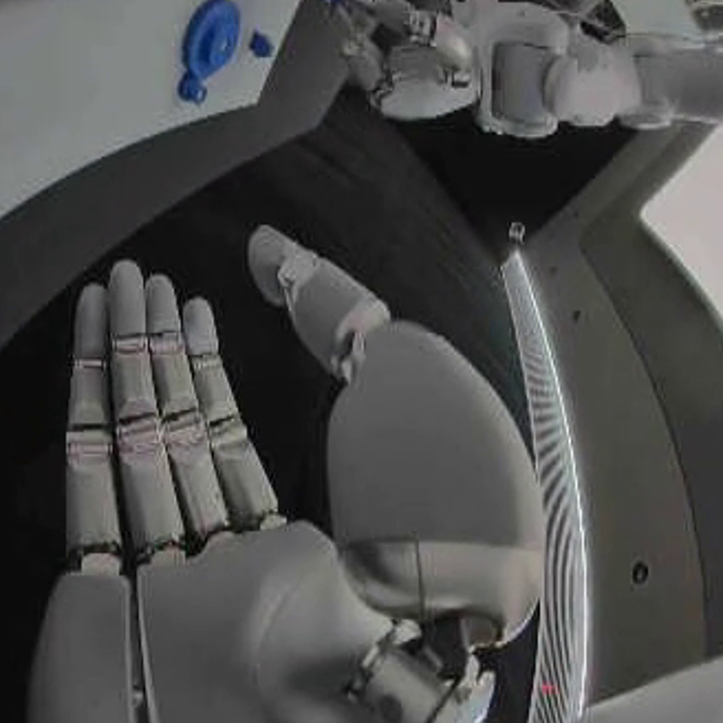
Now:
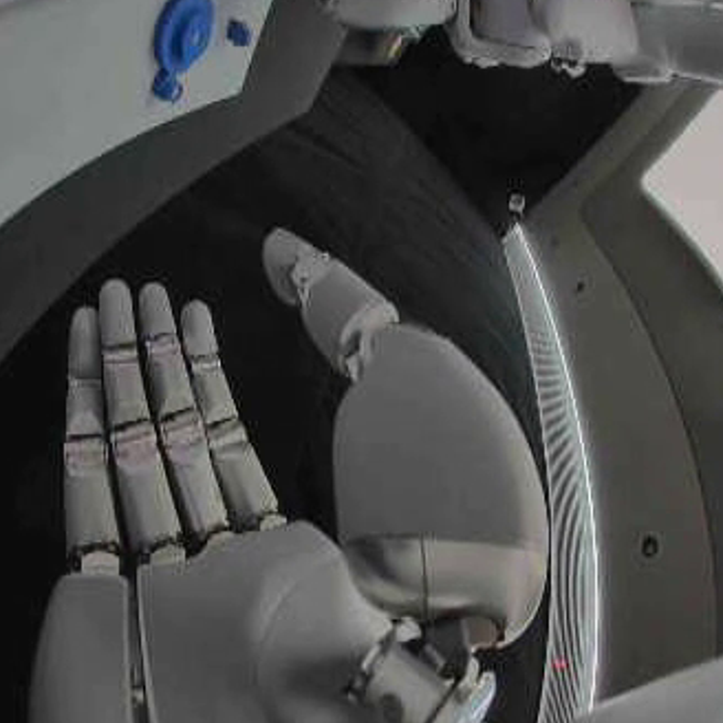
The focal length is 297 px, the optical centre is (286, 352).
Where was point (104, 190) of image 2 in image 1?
[124, 182]
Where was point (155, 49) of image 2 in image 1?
[184, 52]
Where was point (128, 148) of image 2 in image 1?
[150, 144]
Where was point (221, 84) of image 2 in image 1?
[241, 93]
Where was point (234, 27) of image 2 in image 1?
[257, 39]
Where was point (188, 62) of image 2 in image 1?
[213, 68]
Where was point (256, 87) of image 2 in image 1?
[272, 98]
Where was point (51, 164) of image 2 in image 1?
[78, 148]
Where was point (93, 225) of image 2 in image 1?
[110, 216]
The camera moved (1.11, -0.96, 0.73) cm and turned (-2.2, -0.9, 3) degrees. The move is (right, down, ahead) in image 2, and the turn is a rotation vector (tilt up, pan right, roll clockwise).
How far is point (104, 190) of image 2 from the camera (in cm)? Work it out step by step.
Match in image 1: (124, 182)
Lens distortion: too large to triangulate
Depth ≈ 22.6 cm
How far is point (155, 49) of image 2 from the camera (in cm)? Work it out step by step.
Match in image 1: (184, 52)
Lens distortion: too large to triangulate
Depth ≈ 16.4 cm
